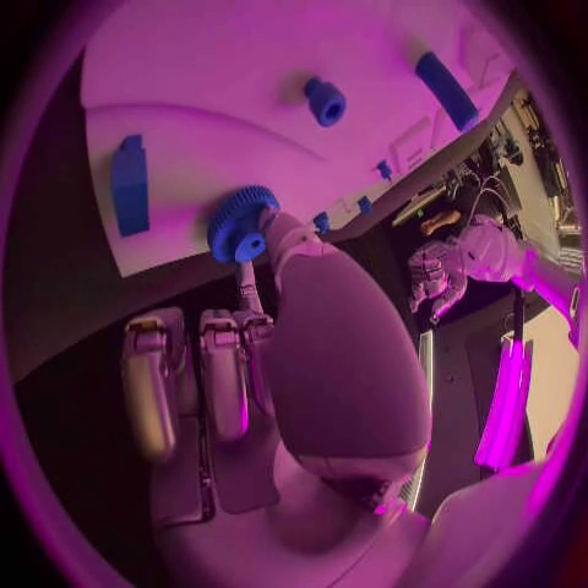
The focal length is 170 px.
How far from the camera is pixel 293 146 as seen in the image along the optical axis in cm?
9.3

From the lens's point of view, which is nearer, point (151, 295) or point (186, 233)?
point (186, 233)

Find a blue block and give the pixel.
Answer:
(130,184)

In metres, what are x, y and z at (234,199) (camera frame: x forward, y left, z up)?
(0.104, 0.038, 0.053)

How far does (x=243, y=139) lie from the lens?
0.231 feet

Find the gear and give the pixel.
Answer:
[244, 223]

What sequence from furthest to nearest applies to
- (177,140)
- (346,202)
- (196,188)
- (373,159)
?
1. (346,202)
2. (373,159)
3. (196,188)
4. (177,140)

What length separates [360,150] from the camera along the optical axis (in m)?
0.126

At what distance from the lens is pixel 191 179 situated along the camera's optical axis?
0.243 ft

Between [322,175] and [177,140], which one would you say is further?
[322,175]

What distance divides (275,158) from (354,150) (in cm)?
8.1

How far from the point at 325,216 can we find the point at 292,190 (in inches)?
3.81

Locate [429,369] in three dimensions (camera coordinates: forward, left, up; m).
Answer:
(1.590, -1.793, -0.781)

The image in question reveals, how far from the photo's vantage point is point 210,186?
0.087m

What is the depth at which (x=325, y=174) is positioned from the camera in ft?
0.466

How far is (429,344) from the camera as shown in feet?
6.199

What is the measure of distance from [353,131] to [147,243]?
6.52 inches

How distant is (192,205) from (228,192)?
25mm

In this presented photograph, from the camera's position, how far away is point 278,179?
0.385 ft
